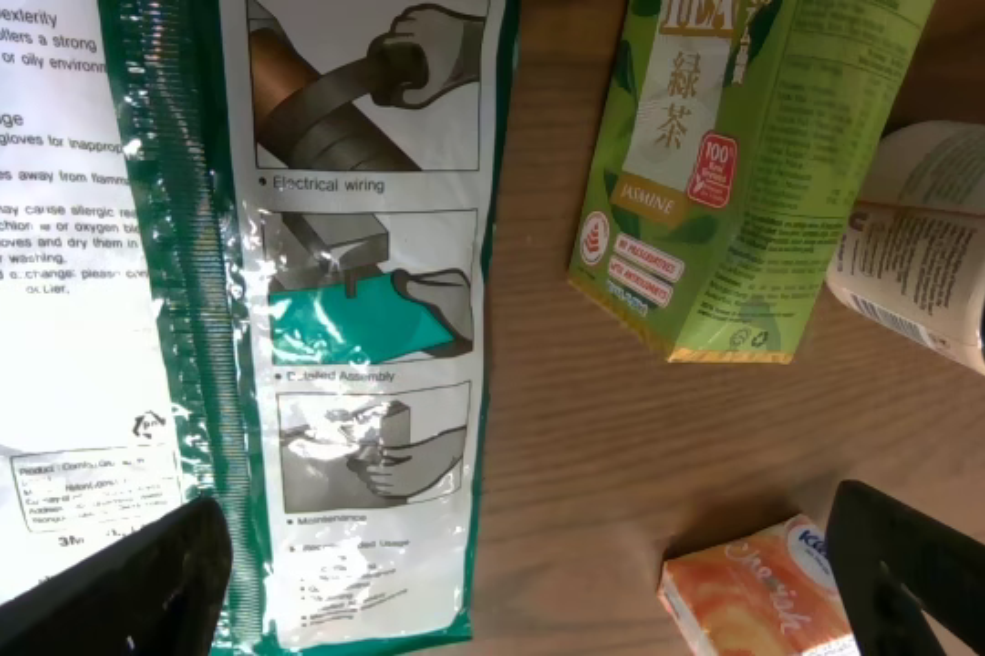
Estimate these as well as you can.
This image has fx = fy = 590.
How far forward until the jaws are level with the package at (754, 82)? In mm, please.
54 millimetres
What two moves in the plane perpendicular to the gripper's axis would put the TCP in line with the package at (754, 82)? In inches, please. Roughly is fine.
2 inches right / 3 inches up
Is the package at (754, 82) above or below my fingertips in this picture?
above
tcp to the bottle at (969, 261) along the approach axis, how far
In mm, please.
71 millimetres
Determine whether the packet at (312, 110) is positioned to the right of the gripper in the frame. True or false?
false
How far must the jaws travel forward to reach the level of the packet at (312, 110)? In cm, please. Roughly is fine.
6 centimetres
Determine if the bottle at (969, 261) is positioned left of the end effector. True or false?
false
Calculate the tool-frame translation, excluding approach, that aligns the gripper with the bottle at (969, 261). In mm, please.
114 millimetres right / 24 millimetres up
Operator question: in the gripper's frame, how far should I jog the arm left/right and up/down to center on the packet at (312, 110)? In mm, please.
43 millimetres left / 61 millimetres up
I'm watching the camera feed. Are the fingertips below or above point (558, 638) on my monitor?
above
